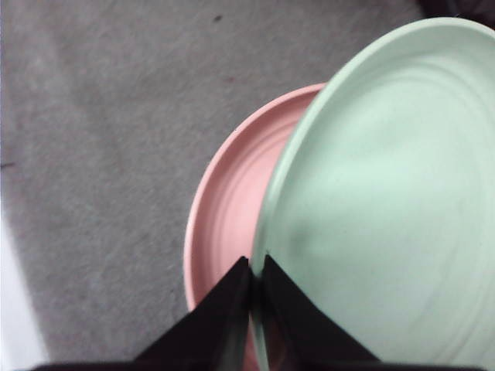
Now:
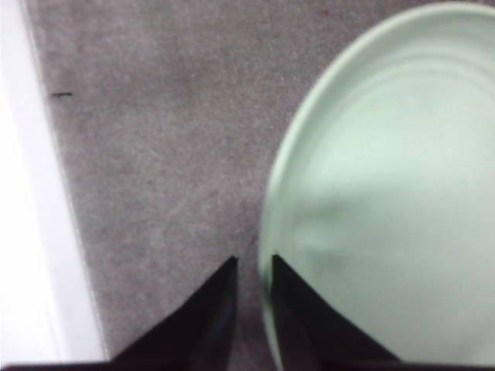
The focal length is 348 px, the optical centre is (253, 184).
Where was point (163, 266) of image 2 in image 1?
[104, 305]
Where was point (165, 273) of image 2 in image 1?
[106, 311]
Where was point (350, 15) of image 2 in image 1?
[251, 80]
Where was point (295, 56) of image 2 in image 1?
[208, 115]
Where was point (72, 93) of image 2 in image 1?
[14, 164]
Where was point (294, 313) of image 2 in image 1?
on the gripper
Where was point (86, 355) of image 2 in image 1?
out of view
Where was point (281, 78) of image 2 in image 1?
[198, 134]
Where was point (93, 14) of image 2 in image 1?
[30, 96]
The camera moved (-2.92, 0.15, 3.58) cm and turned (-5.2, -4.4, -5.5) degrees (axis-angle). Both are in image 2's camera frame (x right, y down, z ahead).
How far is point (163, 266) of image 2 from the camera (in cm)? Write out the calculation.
Same point in image 1: (104, 305)
Lens distortion: small
Corrected for the turn = (104, 305) rotated by (5.2, 4.4, 5.5) degrees = (129, 255)
Parallax in x = 129 - 163 = -34 px
Pixels from centre = 129 - 253 = -124 px
Depth = (focal length · move right - pixels from centre · move ahead) / parallax = (348 · (-2.92) - (-124) · 3.58) / (-34) = (-1016.16 - (-443.92)) / (-34) = -572.24 / (-34) = 16.8 cm
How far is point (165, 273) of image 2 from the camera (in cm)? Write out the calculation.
Same point in image 1: (106, 311)
Lens distortion: small
Corrected for the turn = (106, 311) rotated by (5.2, 4.4, 5.5) degrees = (131, 261)
Parallax in x = 131 - 165 = -34 px
Pixels from centre = 131 - 253 = -122 px
Depth = (focal length · move right - pixels from centre · move ahead) / parallax = (348 · (-2.92) - (-122) · 3.58) / (-34) = (-1016.16 - (-436.76)) / (-34) = -579.4 / (-34) = 17.0 cm
